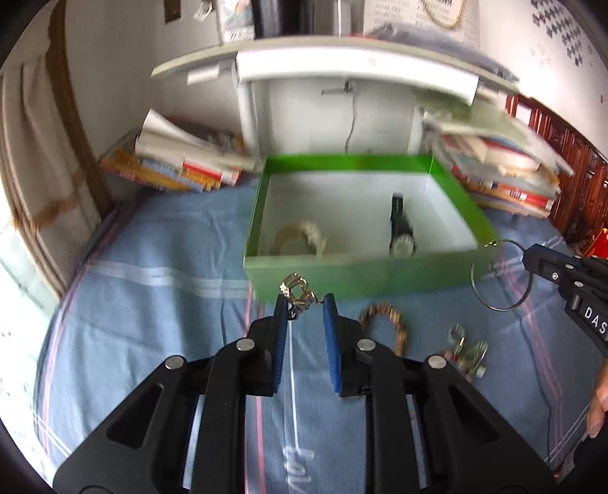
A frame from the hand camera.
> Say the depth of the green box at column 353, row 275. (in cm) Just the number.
20.4
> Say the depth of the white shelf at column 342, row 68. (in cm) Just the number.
16.3
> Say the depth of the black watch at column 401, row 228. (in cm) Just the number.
27.1
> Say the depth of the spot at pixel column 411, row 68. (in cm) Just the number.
15.6
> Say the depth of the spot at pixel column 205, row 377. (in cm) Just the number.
6.3
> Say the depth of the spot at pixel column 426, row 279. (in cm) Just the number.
21.7
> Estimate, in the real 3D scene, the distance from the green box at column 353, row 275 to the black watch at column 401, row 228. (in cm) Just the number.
11.1
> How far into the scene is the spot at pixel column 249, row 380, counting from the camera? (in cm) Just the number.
6.3
